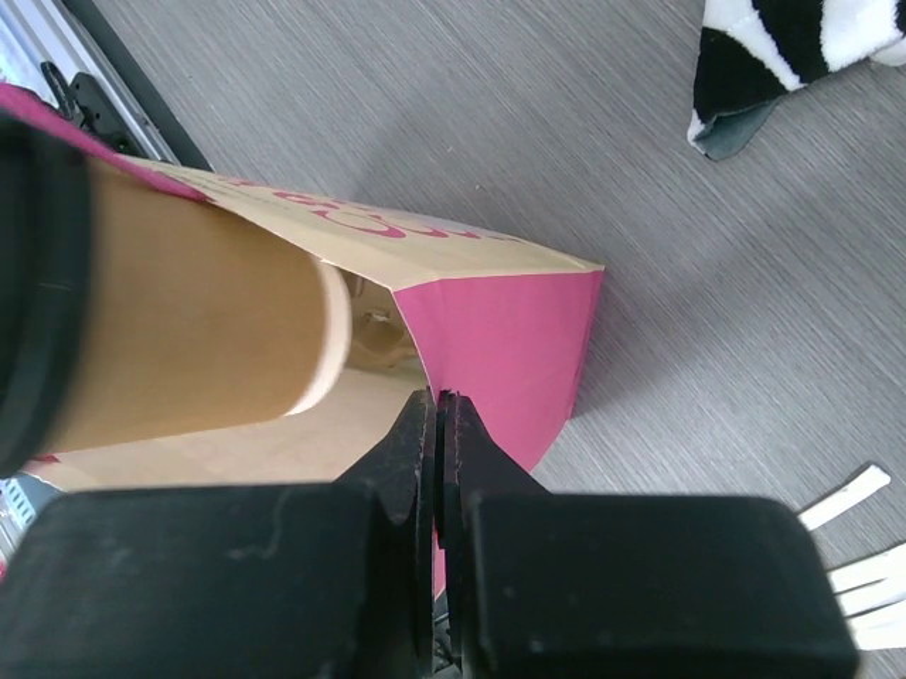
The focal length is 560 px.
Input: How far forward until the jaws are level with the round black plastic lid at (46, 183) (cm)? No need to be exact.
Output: 1 centimetre.
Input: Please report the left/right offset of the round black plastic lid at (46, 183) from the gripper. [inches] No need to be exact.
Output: Left 3 inches.
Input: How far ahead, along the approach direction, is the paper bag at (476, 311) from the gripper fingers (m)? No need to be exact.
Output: 0.03 metres.
